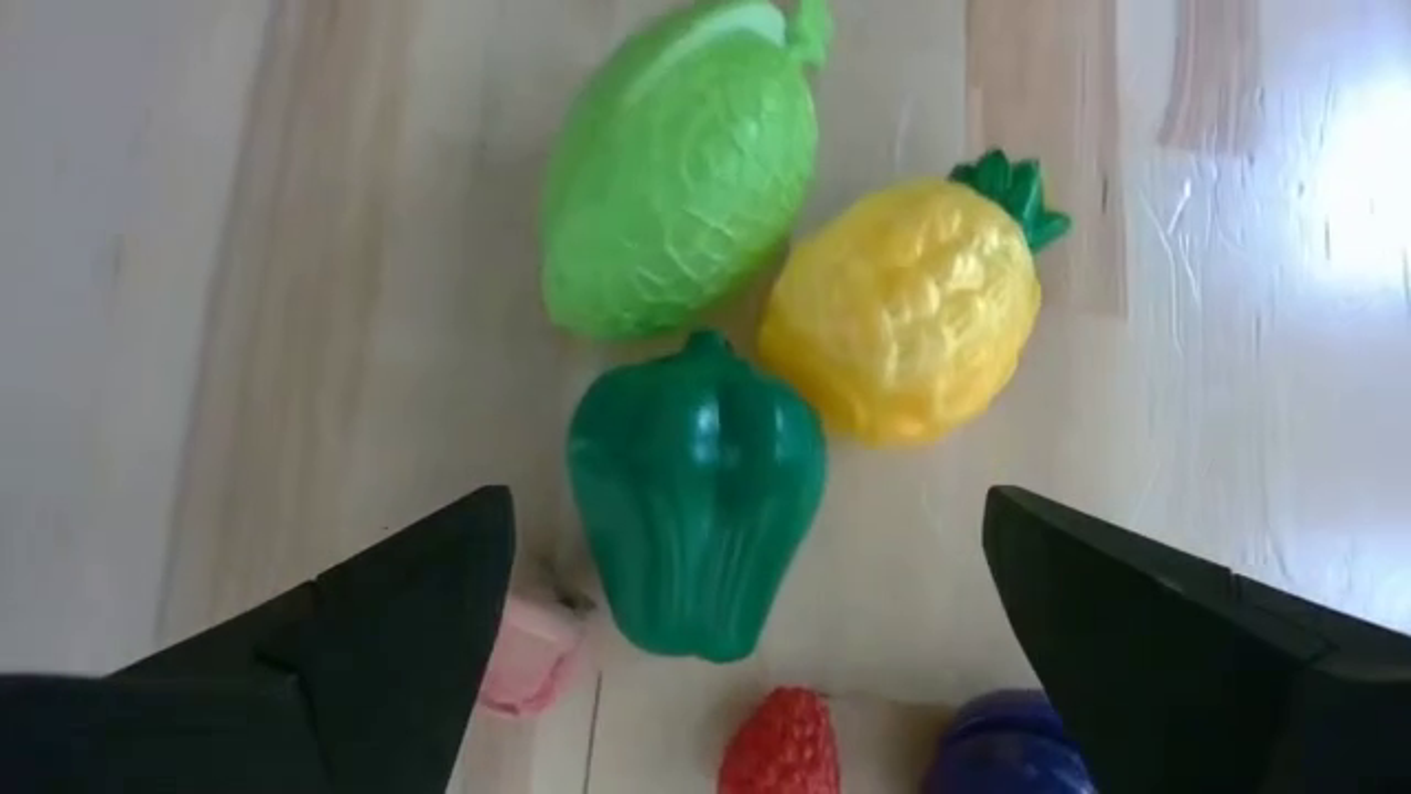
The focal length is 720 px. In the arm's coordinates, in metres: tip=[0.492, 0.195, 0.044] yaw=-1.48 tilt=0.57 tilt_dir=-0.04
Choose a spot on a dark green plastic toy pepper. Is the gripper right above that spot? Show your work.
Dark green plastic toy pepper: at (695, 526)
Spot straight below the gripper: (763, 517)
Error right in the image ≈ -0.011 m
Error up in the image ≈ -0.001 m
Image right, in the arm's axes = (cos(yaw), sin(yaw)) = (cos(-1.48), sin(-1.48)) = (0.091, -0.996)
Image up, in the arm's axes = (-sin(yaw), cos(yaw)) = (0.996, 0.091)
Move = error right * image right + error up * image up = -0.011 * (0.091, -0.996) + (-0.001) * (0.996, 0.091) = (-0.002, 0.011) m
New position = tip + move = (0.492, 0.195) + (-0.002, 0.011) = (0.490, 0.206) m
Length of the move = sqrt((-0.002)^2 + 0.011^2) = 0.011 m
Lined up (within 0.02 m)? 0.011 < 0.02, so yes
